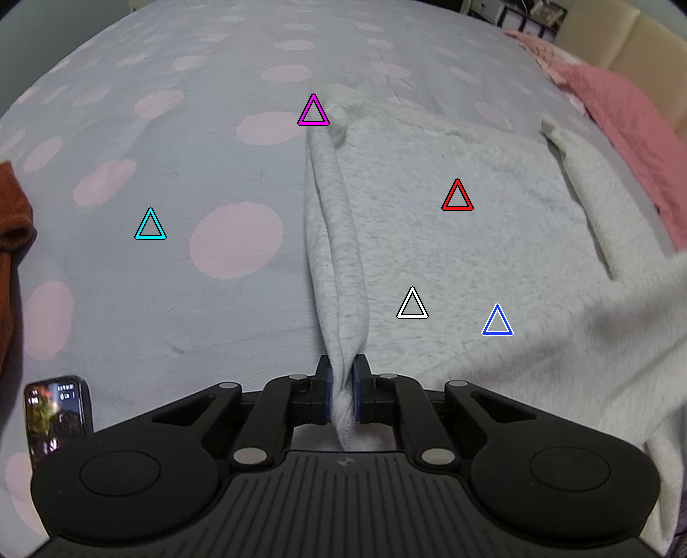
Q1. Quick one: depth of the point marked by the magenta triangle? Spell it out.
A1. Thirty centimetres

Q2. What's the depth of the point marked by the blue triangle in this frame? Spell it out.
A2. Twenty-four centimetres

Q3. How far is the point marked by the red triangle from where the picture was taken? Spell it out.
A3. Thirty centimetres

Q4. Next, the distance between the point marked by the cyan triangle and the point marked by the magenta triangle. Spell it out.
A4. Twenty centimetres

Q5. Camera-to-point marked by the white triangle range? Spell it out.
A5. Twenty-three centimetres

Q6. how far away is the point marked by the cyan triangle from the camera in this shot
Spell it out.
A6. Twenty-three centimetres

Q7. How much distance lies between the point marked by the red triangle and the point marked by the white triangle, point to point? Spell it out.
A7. Fourteen centimetres

